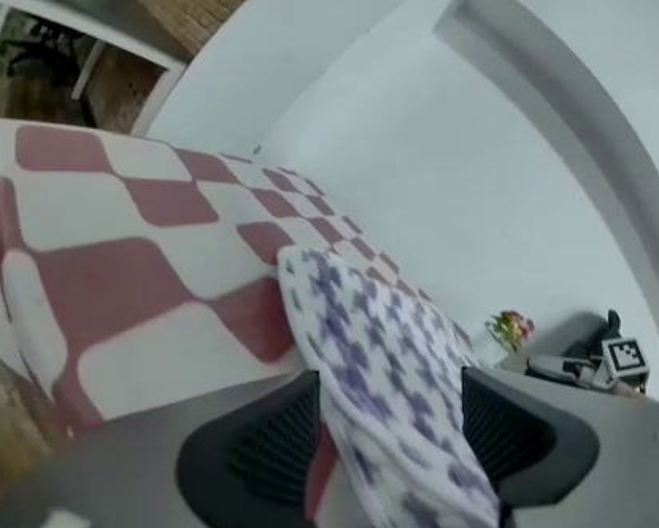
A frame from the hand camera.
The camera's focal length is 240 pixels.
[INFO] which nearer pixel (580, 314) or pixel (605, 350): pixel (605, 350)
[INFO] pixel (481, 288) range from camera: 60.4 centimeters
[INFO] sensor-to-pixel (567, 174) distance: 44.2 centimeters
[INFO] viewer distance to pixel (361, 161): 64.8 centimeters
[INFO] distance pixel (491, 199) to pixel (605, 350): 47.9 centimeters
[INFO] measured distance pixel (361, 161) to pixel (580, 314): 87.0 centimeters
